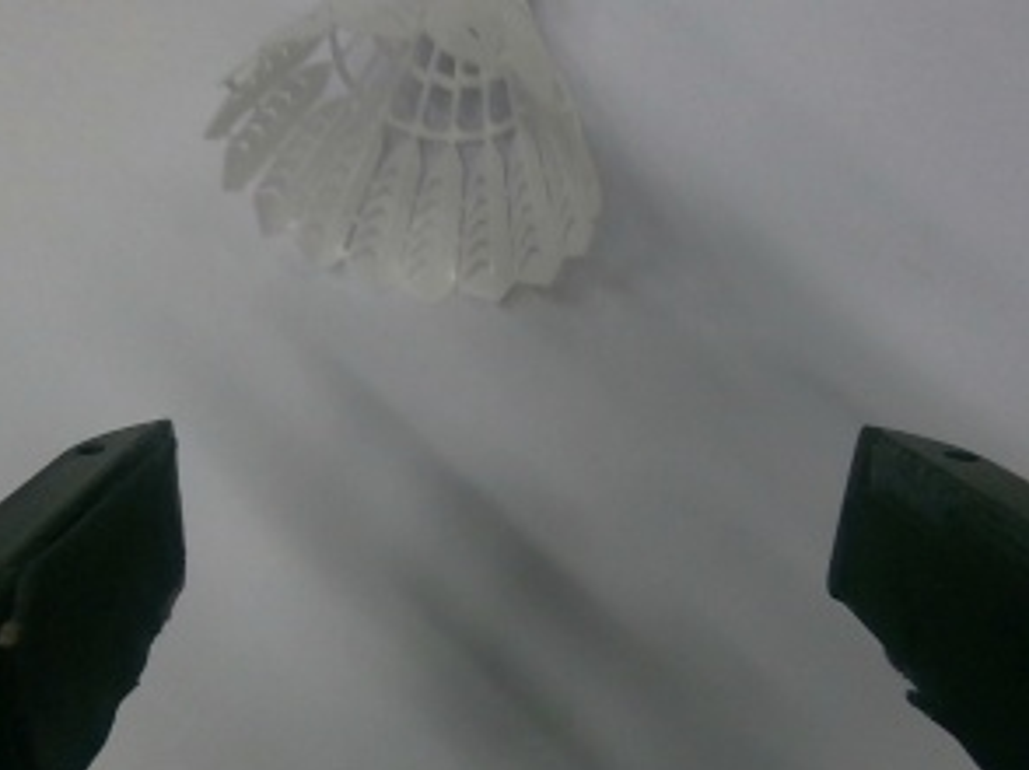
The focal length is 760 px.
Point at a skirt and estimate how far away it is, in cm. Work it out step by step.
Position in the image: (421, 148)
Edge pixels: (225, 150), (586, 150)
Span in the image = 586 - 225 = 361 px
True span ~ 7.5 cm
Distance = focal length * true span / span in the image = 760 * 7.5 / 361 = 15.8 cm
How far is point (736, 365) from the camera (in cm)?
15.0
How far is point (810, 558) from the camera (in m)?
0.145
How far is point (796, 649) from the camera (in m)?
0.144
